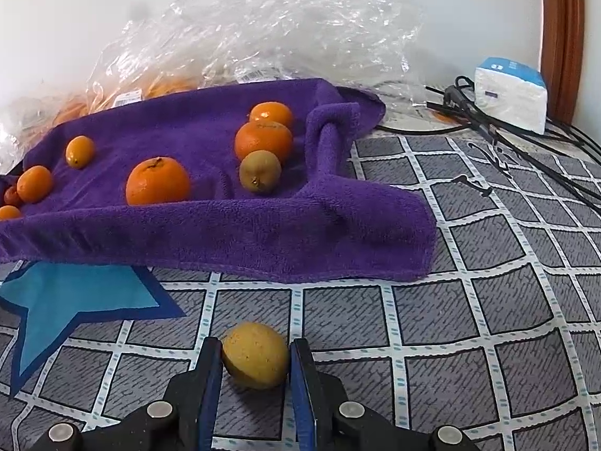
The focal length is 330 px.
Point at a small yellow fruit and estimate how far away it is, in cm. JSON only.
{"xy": [256, 357], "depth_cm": 10.8}
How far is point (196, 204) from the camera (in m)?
0.151
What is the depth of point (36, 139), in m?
0.337
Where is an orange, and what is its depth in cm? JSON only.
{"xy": [159, 180], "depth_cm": 18.5}
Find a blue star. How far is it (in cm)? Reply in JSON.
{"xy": [53, 297], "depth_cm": 18.0}
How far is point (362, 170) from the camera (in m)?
0.215
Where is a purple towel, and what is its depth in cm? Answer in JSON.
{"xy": [327, 226], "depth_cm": 14.3}
